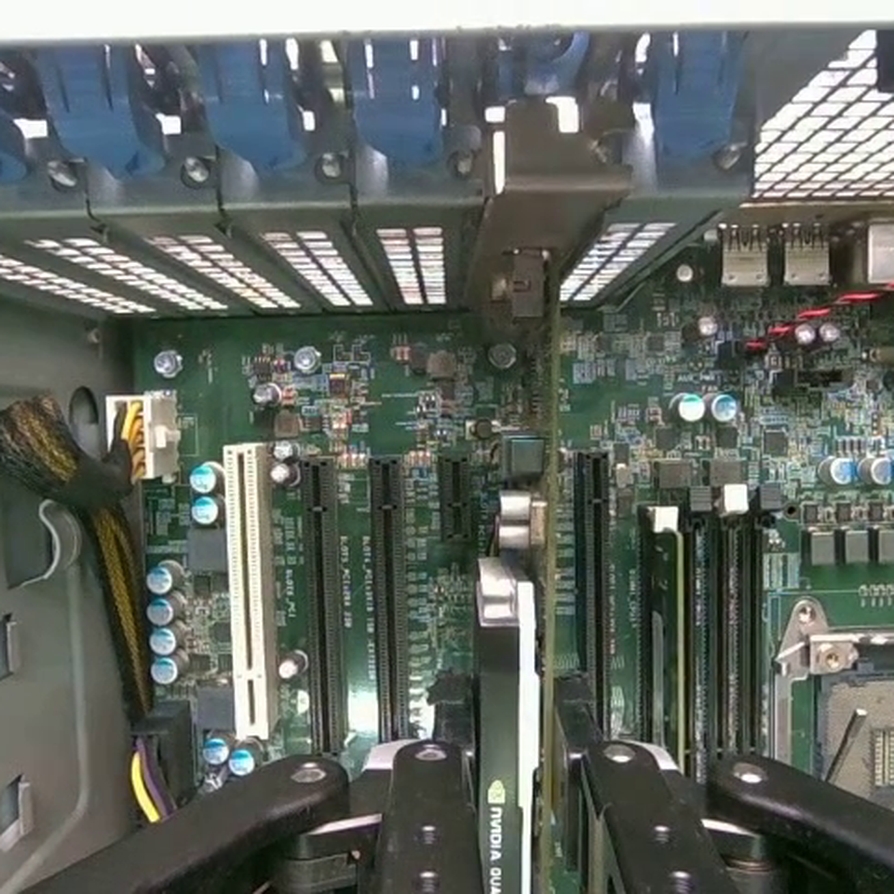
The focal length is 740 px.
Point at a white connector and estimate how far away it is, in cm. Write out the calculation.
Pixel: (159, 405)
Edges: (140, 395), (147, 480)
Size in pixels = sqrt((147 - 140)**2 + (480 - 395)**2) = 85 px
Real size ~ 2.3 cm
Depth = focal length * real size / size in pixels = 740 * 2.3 / 85 = 20.0 cm
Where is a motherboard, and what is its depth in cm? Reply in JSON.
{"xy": [792, 526], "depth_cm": 22.7}
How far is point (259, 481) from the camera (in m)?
0.212
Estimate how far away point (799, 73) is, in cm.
11.6
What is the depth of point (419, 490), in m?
0.224
